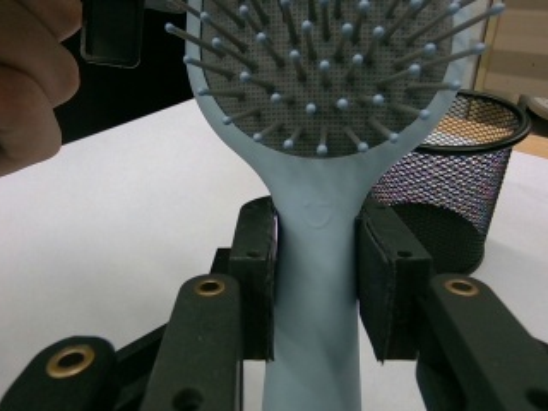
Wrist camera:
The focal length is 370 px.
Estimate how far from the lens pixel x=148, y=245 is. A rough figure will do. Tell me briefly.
Looks like 295 mm.
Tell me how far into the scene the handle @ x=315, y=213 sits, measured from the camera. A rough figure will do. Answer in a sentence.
Its depth is about 88 mm.
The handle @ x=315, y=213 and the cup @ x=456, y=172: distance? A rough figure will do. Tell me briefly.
136 mm
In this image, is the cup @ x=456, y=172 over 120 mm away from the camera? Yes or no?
yes
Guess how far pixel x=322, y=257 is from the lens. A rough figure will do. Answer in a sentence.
It's about 88 mm away.
